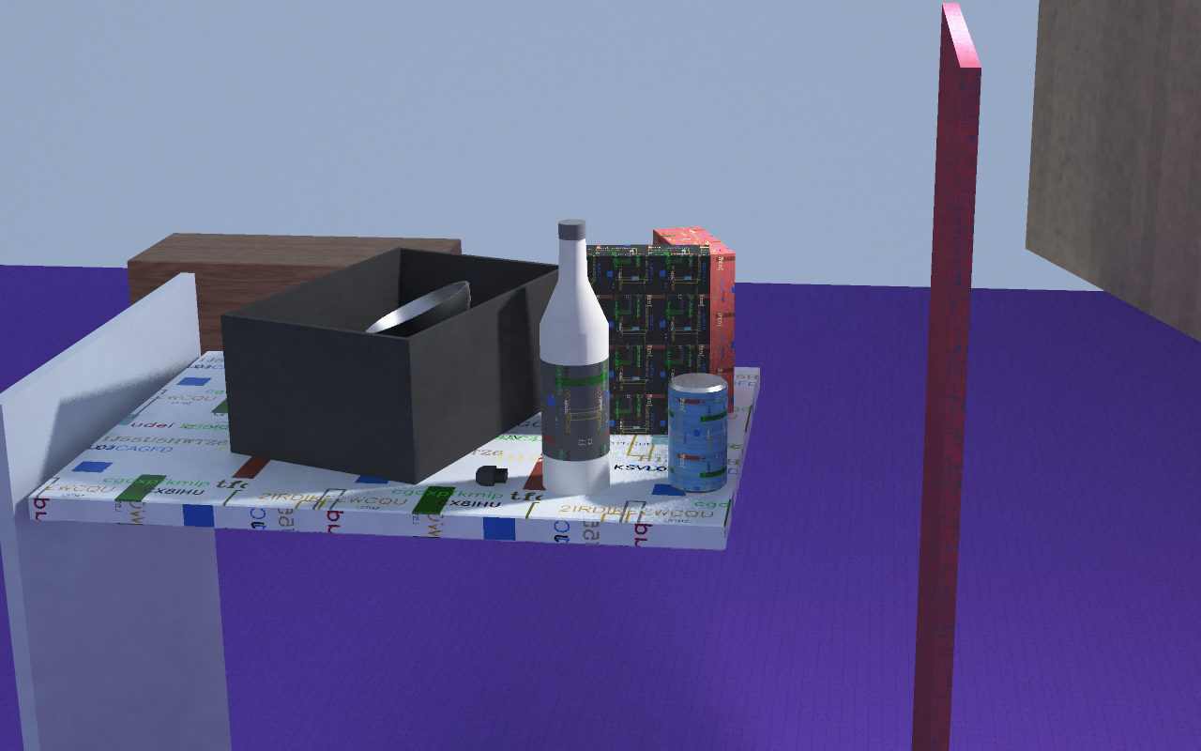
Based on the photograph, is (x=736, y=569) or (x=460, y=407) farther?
(x=736, y=569)

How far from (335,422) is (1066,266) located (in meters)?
5.262

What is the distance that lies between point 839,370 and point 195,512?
3.898 m

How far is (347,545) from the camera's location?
4.446m

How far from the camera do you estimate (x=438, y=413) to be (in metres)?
2.133

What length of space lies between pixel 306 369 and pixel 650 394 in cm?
41.5

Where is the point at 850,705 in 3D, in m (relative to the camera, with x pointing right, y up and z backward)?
(0.487, -0.642, -3.629)

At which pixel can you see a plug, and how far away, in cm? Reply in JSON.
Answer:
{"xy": [491, 475], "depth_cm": 209.4}

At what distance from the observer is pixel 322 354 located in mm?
2118

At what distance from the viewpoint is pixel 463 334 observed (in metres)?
2.162

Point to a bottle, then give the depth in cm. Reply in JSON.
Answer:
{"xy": [574, 375], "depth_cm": 202.8}

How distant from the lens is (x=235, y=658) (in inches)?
152.07

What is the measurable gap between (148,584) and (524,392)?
0.597 m

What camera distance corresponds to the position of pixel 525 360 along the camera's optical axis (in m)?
2.304

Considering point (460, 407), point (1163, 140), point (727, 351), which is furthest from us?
point (1163, 140)

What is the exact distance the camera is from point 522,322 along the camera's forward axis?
228.3 cm

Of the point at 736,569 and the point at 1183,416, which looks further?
the point at 1183,416

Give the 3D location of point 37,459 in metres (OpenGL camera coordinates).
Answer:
(-0.647, -0.096, -2.141)

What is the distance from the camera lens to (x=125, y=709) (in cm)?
242.2
